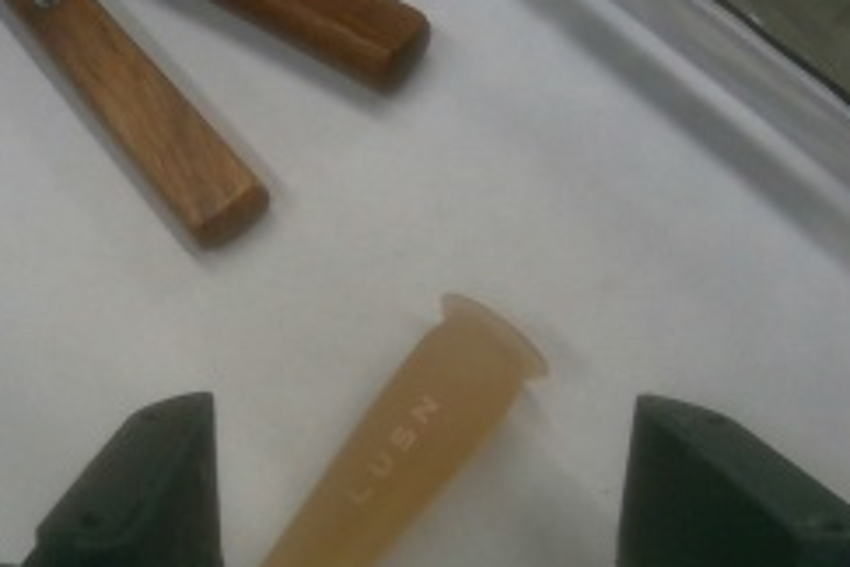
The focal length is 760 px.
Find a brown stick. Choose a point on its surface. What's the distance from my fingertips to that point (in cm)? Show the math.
Where the fingertips would meet: at (412, 440), depth ~ 11.2 cm
Brown stick: at (211, 190), depth ~ 13.5 cm
Ahead = object depth - fingertip depth = 13.5 - 11.2 = 2.3 cm
Right of the fingertips ~ -3.4 cm
Down from the fingertips ~ -4.3 cm
Total distance = sqrt(ahead**2 + right**2 + down**2) = sqrt(2.3**2 + (-3.4)**2 + (-4.3)**2) = 5.9 cm
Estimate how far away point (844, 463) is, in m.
0.124
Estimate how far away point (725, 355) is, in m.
0.130
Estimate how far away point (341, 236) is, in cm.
14.2
